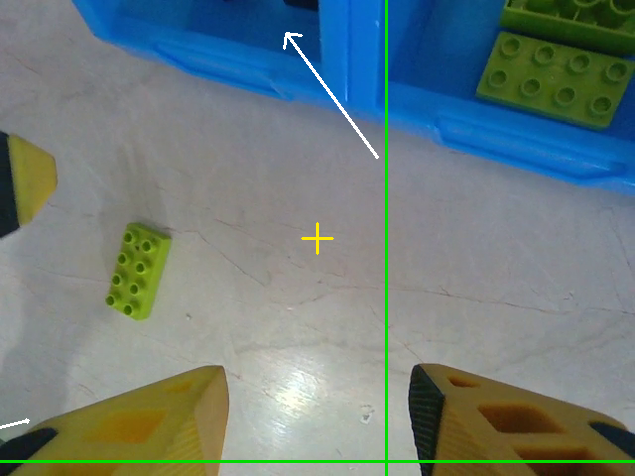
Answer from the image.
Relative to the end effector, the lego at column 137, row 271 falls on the left.
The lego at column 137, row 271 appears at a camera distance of 26.7 cm.
